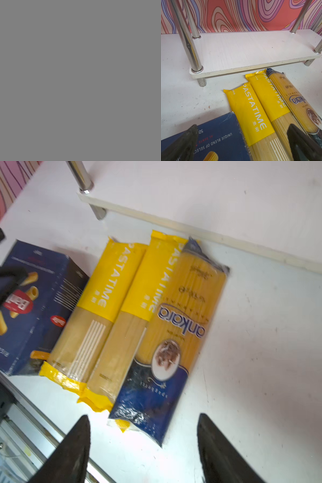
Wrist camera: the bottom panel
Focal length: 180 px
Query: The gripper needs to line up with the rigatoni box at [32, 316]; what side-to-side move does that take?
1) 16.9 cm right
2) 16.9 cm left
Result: 2)
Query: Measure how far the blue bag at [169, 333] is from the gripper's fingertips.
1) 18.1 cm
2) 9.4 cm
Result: 1)
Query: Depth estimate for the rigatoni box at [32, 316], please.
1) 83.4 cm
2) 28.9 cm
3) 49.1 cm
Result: 2)
